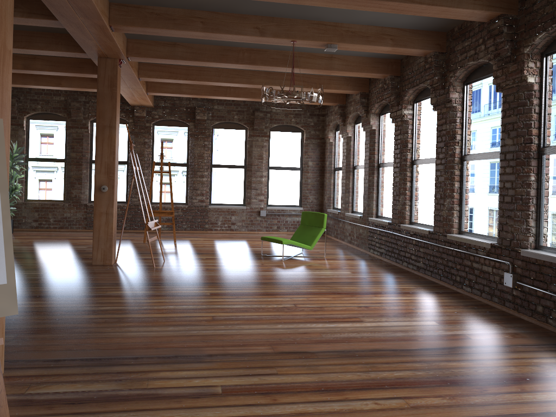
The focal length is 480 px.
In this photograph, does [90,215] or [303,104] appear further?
[90,215]

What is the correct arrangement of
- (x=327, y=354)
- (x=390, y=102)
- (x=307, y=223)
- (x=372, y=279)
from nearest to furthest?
(x=327, y=354), (x=372, y=279), (x=390, y=102), (x=307, y=223)

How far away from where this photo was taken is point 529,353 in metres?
3.80

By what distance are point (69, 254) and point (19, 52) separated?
129 inches

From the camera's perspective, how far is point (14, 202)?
11.4 metres

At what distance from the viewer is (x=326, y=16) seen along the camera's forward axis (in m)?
6.00

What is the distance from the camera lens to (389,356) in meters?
3.65

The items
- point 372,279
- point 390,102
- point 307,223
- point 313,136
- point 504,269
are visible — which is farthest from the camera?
point 313,136

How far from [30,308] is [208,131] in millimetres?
7896

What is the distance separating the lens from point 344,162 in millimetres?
10922

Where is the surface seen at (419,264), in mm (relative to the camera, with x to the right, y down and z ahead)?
(2102, 1153, 7119)

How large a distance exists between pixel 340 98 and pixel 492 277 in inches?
246

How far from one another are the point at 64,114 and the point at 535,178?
10.4 meters

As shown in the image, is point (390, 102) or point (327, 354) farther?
point (390, 102)

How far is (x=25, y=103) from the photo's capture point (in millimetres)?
11416

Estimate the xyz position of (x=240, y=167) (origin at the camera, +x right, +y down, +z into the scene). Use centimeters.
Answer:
(-96, -49, 1248)

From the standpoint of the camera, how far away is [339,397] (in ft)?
9.58

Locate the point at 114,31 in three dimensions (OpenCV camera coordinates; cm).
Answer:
(-203, -193, 598)

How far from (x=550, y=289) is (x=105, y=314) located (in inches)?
165

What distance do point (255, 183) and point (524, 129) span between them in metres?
8.06

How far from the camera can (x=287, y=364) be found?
135 inches

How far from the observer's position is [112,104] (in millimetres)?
7150

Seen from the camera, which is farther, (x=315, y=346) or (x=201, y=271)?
(x=201, y=271)
